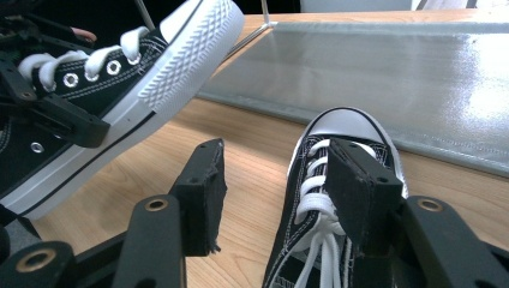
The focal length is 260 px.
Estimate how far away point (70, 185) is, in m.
0.215
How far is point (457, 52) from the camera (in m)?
0.327
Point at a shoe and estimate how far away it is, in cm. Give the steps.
Pixel: (131, 83)
Edge pixels: (78, 50), (144, 139)
Size in the image = sqrt((144 - 78)**2 + (139 - 50)**2) = 111 px
True size ~ 7.8 cm
Distance = focal length * true size / size in the image = 260 * 7.8 / 111 = 18.3 cm
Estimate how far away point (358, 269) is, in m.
0.109
